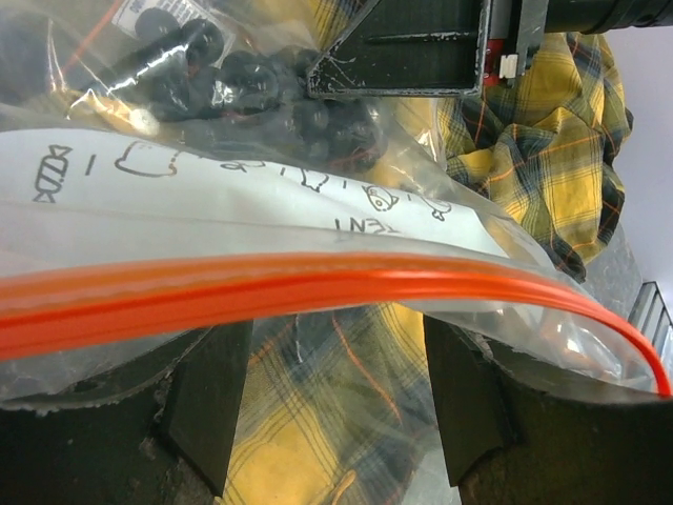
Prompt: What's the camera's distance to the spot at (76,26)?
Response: Relative to the camera, the spot at (76,26) sits at a depth of 16.8 cm.

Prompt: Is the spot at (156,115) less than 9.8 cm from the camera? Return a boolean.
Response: False

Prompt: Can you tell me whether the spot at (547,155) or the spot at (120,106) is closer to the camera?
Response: Between the spot at (120,106) and the spot at (547,155), the nearer to the camera turns out to be the spot at (120,106).

